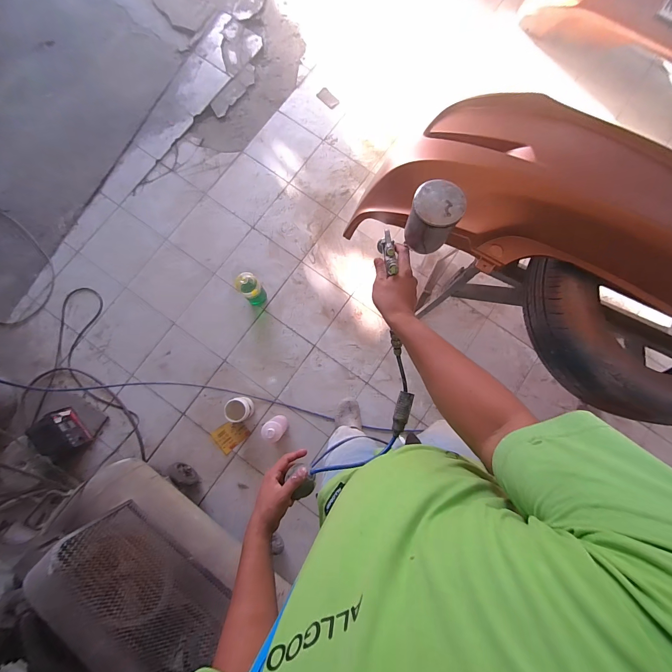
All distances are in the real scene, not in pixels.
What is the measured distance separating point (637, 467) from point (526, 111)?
2.953 ft

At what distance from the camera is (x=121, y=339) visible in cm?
151.0

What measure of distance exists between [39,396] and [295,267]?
1389 mm

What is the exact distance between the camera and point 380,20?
198.0 cm

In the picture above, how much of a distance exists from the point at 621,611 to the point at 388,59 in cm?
256.3

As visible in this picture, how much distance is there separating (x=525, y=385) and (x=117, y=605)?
5.677 feet

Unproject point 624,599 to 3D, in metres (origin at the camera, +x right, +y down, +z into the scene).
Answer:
(0.151, 0.138, 0.163)

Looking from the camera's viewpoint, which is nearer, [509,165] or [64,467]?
[509,165]

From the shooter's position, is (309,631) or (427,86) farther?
(427,86)

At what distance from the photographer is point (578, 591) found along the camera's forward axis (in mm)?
176

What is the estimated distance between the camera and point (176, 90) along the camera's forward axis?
6.012ft

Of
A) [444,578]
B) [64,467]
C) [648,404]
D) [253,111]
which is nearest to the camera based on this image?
[444,578]

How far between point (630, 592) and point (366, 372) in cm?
135.4

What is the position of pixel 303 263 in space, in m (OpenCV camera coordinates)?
(-0.164, -0.375, 1.589)

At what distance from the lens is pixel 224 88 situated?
183.3 centimetres

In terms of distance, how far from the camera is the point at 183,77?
185.1cm

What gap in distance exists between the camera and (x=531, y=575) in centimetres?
19.5

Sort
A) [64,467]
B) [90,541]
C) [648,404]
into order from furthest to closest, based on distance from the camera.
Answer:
[64,467] → [90,541] → [648,404]

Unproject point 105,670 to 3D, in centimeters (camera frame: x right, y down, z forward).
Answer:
(-44.8, 64.9, 60.2)

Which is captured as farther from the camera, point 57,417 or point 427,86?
point 427,86

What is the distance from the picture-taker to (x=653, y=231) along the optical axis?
706 millimetres

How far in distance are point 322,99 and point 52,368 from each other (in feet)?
6.674

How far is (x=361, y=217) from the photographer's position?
0.779 metres
